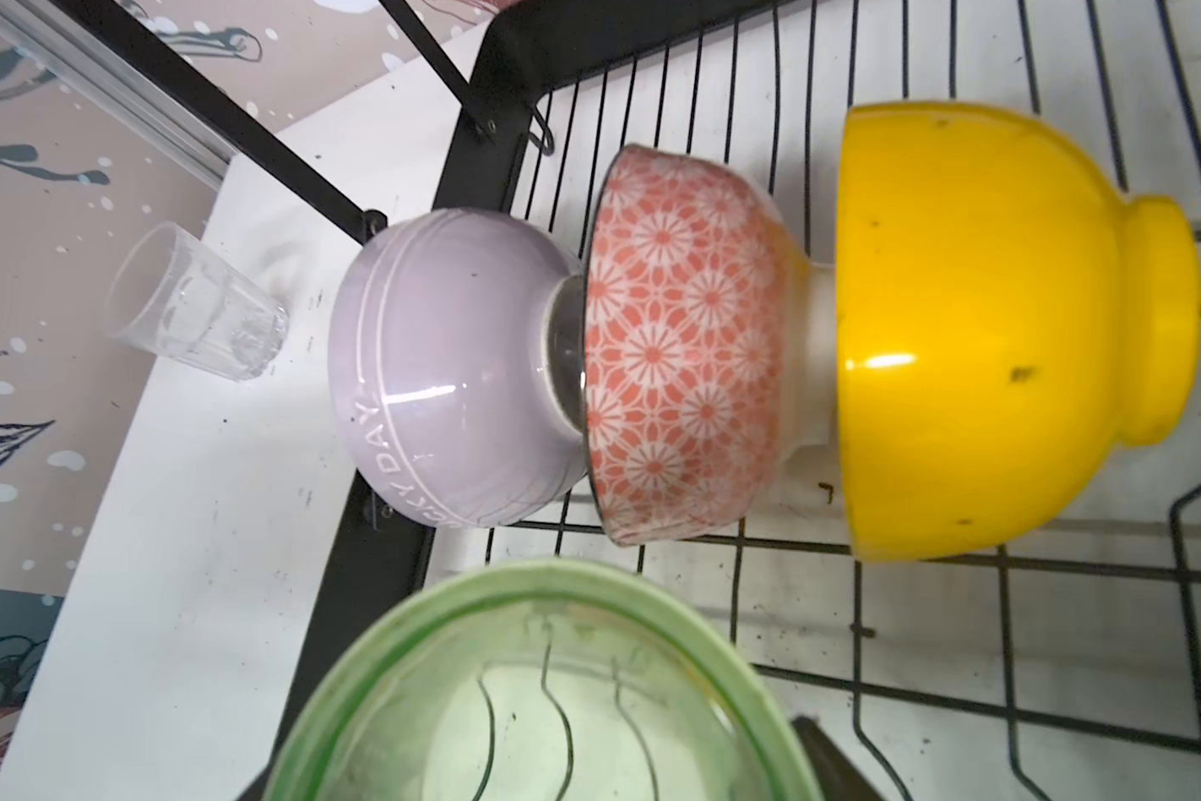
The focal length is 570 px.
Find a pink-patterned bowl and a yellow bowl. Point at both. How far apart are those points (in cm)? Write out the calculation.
Pink-patterned bowl: pixel (694, 266), depth ≈ 13.2 cm
Yellow bowl: pixel (1015, 284), depth ≈ 10.3 cm
Gap across the image ≈ 5.2 cm
Depth gap = 13.2 - 10.3 = 2.9 cm
Distance = sqrt(gap across the image^2 + depth gap^2) = sqrt(5.2^2 + 2.9^2) = 6.0 cm
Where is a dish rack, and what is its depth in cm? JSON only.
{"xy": [1089, 692], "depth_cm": 15.3}
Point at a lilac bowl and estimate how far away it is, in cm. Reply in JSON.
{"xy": [458, 315], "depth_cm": 16.9}
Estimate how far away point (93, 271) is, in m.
0.562
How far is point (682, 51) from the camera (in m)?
0.299
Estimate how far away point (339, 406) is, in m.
0.182
